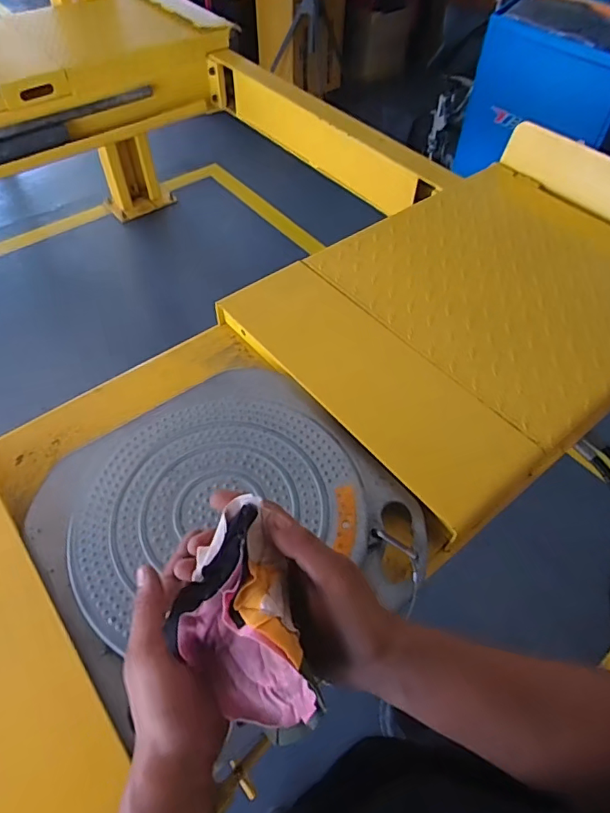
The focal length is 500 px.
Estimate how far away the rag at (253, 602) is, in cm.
34.6
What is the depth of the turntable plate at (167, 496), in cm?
58.1
